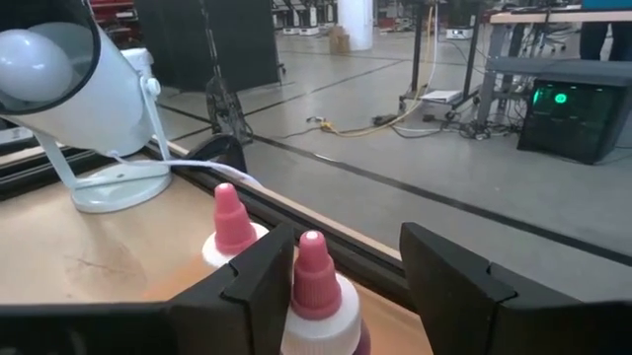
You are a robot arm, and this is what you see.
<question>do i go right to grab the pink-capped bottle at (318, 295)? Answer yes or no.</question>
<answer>No.</answer>
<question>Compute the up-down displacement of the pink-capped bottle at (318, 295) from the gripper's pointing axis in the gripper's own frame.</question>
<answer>Down: 0.008 meters.</answer>
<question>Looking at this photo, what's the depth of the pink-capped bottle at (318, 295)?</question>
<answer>0.093 meters.</answer>
